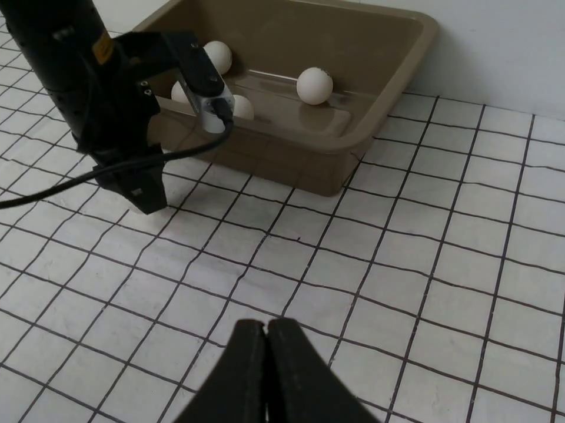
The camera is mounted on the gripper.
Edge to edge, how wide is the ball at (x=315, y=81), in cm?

around 4.0 centimeters

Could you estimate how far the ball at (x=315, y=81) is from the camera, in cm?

around 59.3 centimeters

